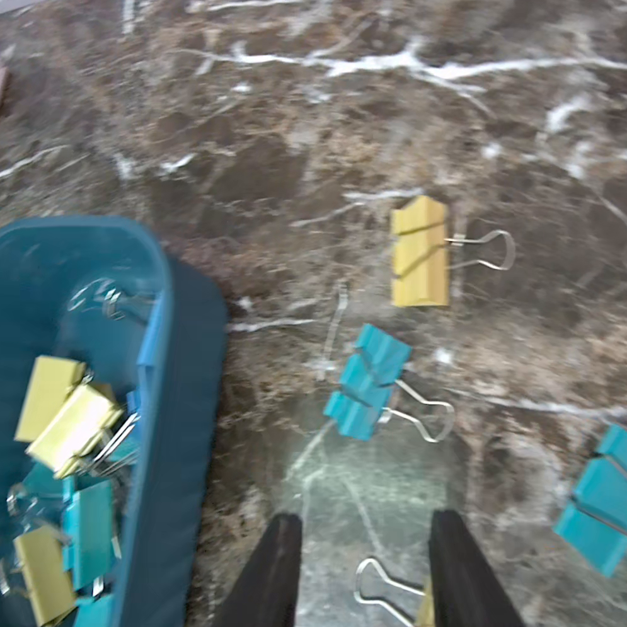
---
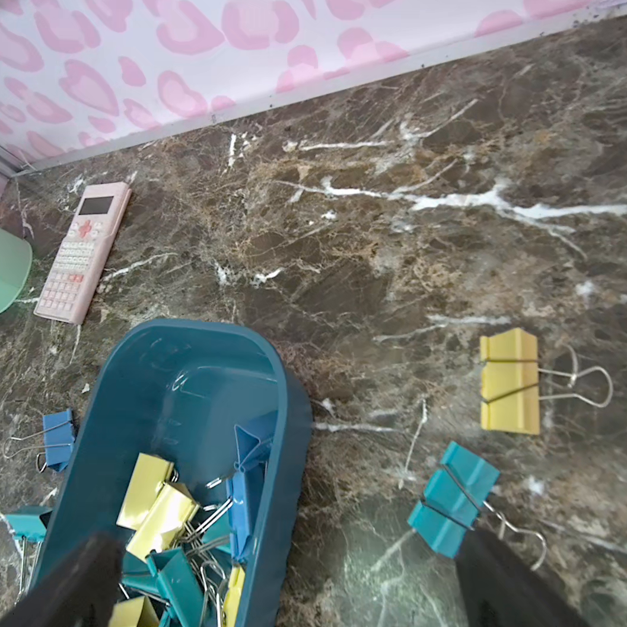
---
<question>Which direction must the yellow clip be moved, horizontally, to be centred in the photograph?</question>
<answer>Right.</answer>
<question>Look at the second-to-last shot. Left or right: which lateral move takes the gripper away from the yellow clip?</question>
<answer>Right.</answer>
